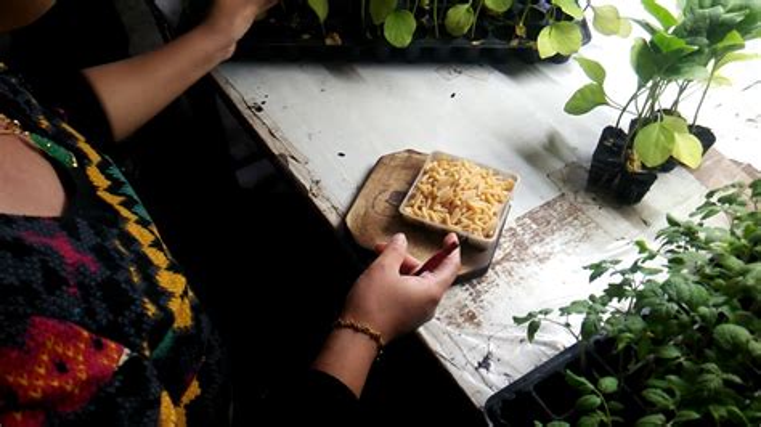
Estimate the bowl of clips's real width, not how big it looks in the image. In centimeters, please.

Something like 11.9 cm.

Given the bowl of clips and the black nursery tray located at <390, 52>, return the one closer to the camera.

That would be the bowl of clips.

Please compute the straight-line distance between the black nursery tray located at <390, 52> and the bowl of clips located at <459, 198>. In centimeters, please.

approx 32.8 cm

